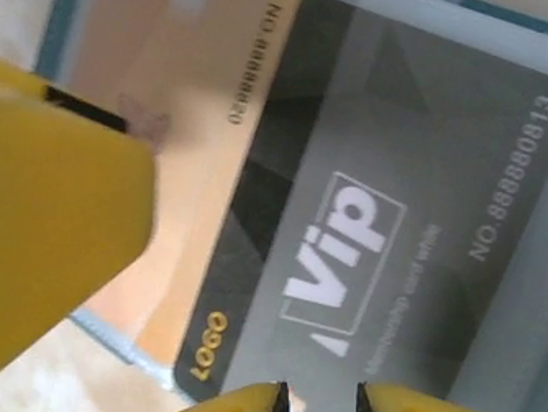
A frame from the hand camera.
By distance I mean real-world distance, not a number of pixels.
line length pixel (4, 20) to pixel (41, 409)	11.0 cm
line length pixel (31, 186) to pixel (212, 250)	6.4 cm
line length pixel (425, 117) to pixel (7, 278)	6.6 cm
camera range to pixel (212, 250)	13.2 cm
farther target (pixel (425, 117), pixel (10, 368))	pixel (10, 368)
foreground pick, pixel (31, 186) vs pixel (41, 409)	pixel (31, 186)
